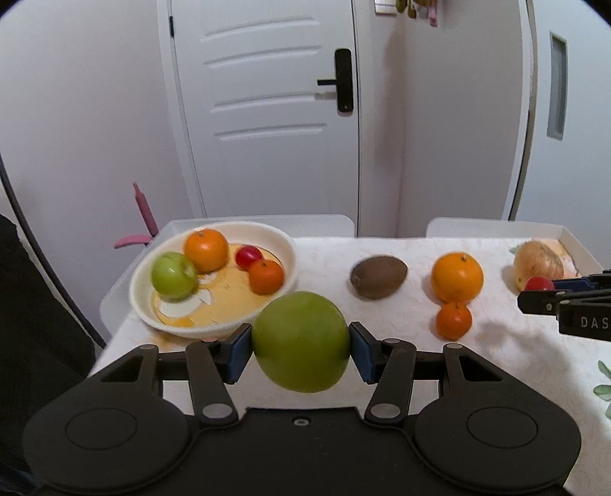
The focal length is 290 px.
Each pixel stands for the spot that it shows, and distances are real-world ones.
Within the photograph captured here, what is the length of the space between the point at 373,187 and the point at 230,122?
0.702 metres

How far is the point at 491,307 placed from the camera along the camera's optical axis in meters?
0.270

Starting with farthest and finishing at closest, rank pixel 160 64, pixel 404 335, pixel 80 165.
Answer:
pixel 160 64, pixel 80 165, pixel 404 335

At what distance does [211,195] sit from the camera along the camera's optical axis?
1.325 metres

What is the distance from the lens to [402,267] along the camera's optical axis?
299mm

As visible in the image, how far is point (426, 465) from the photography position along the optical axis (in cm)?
4.2

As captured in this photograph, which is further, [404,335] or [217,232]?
[217,232]

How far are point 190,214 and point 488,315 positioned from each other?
1.372 metres

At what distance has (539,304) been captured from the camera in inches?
5.54

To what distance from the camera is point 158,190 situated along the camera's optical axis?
1065 mm

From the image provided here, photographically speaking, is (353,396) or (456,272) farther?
(456,272)

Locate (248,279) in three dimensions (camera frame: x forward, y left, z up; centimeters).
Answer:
(30.4, 5.7, -1.6)

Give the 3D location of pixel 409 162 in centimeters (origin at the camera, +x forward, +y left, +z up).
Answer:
(103.9, -43.1, 40.9)

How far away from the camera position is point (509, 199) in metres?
0.399

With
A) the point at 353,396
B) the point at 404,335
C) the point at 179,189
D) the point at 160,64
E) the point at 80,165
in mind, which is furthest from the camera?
the point at 179,189

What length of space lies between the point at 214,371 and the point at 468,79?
68.9 centimetres

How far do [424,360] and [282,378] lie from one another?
6.6cm

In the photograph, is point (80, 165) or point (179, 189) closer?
point (80, 165)

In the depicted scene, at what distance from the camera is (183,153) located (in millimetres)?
1187

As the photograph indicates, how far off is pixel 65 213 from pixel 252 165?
2.740 ft

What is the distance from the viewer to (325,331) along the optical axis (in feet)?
0.407

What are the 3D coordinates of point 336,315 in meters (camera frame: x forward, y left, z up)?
(0.132, -0.016, -0.024)

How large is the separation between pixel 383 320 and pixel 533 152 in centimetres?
40.8
